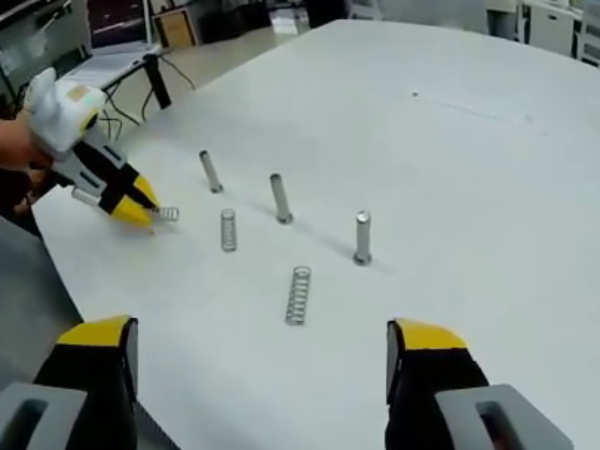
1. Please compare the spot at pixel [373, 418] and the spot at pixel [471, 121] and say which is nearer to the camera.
The spot at pixel [373, 418].
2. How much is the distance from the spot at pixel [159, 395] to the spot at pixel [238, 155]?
0.338 metres.
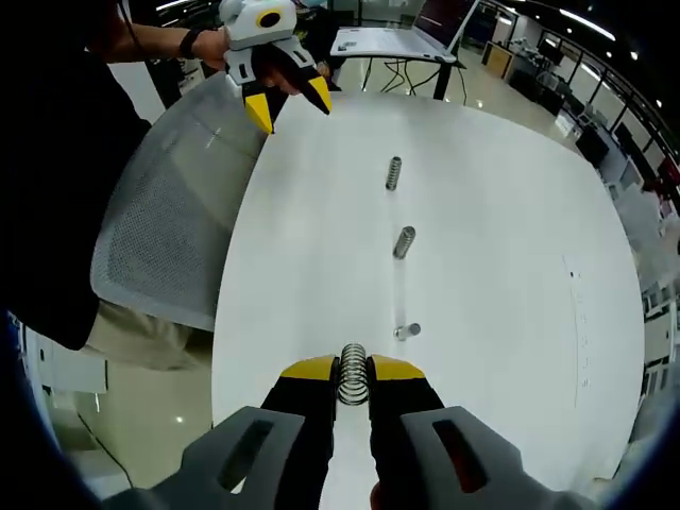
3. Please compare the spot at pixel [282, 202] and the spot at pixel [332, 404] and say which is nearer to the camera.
The spot at pixel [332, 404].
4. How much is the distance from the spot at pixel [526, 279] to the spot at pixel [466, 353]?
0.155 metres.
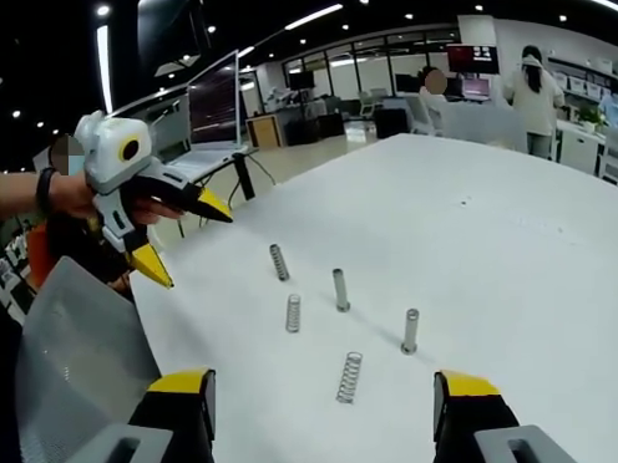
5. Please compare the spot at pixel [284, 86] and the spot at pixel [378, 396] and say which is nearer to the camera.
The spot at pixel [378, 396].
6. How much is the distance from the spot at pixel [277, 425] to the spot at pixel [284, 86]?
6.381 metres.
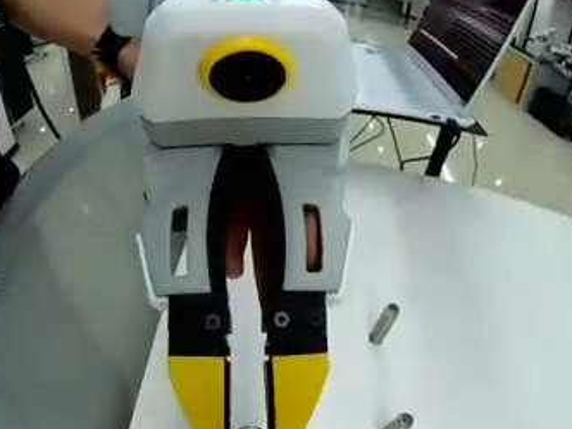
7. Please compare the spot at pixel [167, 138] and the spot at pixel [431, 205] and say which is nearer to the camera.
The spot at pixel [167, 138].
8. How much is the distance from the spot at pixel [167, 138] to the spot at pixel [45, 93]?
3.761 metres.
